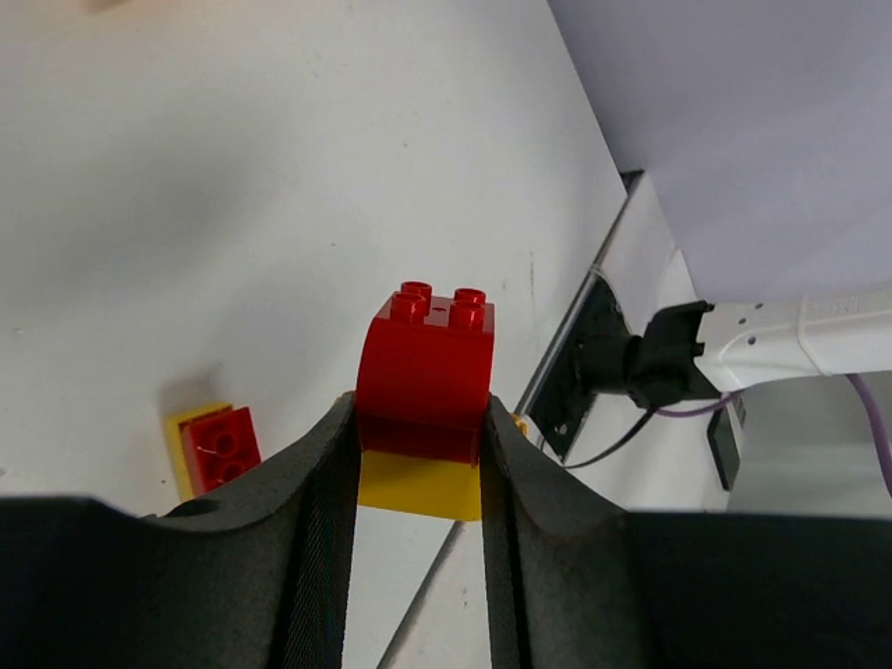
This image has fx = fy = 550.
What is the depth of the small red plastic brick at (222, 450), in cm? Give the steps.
True size ~ 3.5 cm
Opposite edges: (186, 459), (256, 442)
Apparent size = sqrt((256 - 186)**2 + (459 - 442)**2) = 72 px
Distance from the camera = focal length * true size / apparent size = 550 * 3.5 / 72 = 26.7 cm
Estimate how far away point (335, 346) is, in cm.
37.1
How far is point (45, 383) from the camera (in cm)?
25.5
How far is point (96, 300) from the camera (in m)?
0.270
